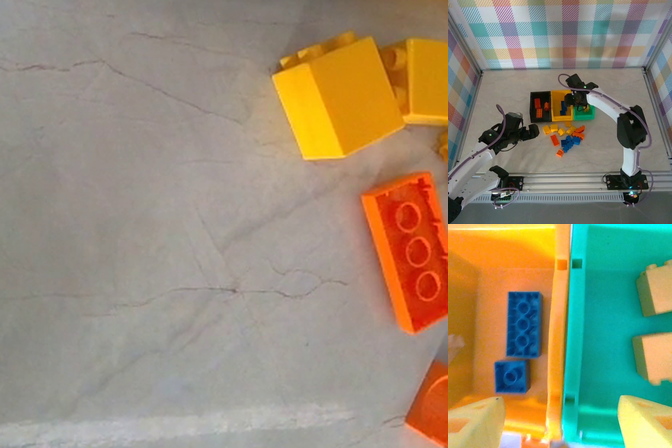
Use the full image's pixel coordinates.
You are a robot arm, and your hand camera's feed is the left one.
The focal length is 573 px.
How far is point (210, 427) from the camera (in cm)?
22.2
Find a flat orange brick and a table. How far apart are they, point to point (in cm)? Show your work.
Flat orange brick: at (412, 250), depth ~ 25.1 cm
Table: at (11, 92), depth ~ 20.0 cm
Difference in the image plane ~ 16.8 cm
Depth difference = 25.1 - 20.0 = 5.1 cm
Total distance = sqrt(difference in the image plane**2 + depth difference**2) = sqrt(16.8**2 + 5.1**2) = 17.6 cm
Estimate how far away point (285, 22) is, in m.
0.241
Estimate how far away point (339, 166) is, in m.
0.248
